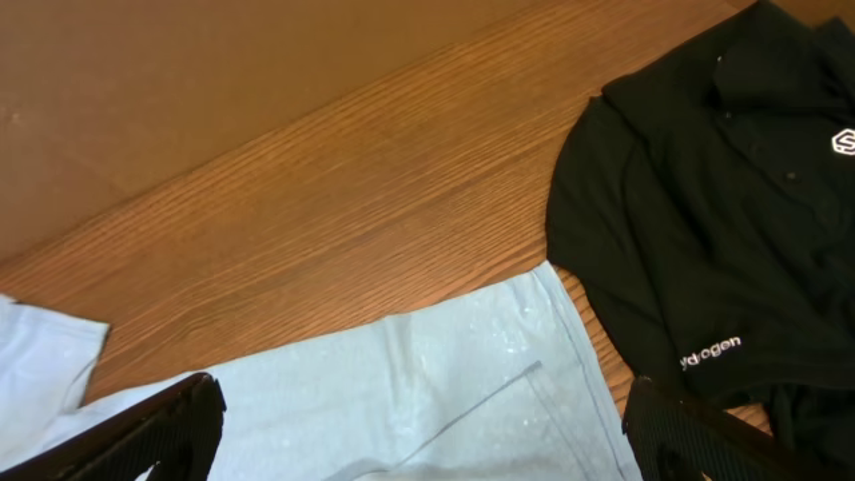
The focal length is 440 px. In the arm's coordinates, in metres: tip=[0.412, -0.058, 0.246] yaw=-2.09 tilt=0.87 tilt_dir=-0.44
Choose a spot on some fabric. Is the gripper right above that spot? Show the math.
Fabric: pixel (452, 392)
Going straight down, the gripper lands at: (455, 428)
Offset right in the picture ~ -0.003 m
Offset up in the picture ~ 0.026 m
Picture right, in the arm's axes = (cos(yaw), sin(yaw)) = (cos(-2.09), sin(-2.09)) = (-0.496, -0.868)
Picture up, in the arm's axes = (-sin(yaw), cos(yaw)) = (0.868, -0.496)
Move = offset right * picture right + offset up * picture up = -0.003 * (-0.496, -0.868) + 0.026 * (0.868, -0.496) = (0.024, -0.010) m
New position = tip + move = (0.412, -0.058) + (0.024, -0.010) = (0.436, -0.068) m
Length of the move = sqrt(0.024**2 + (-0.010)**2) = 0.026 m
Lined up (within 0.02 m)? 0.026 >= 0.02, so no
